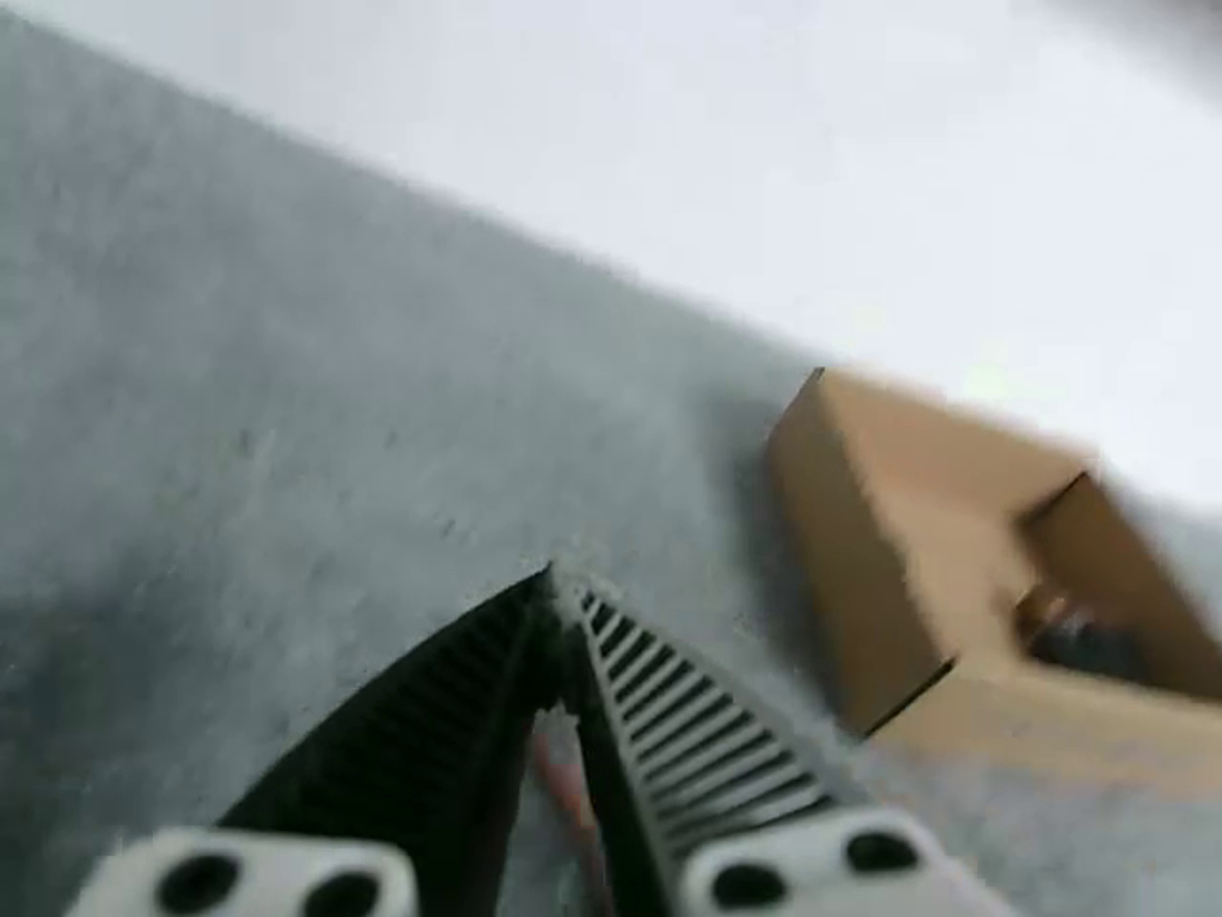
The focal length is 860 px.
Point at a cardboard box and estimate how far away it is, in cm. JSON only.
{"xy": [930, 514], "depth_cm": 39.4}
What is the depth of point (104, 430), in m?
0.242
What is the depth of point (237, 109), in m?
0.404
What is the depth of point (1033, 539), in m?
0.415
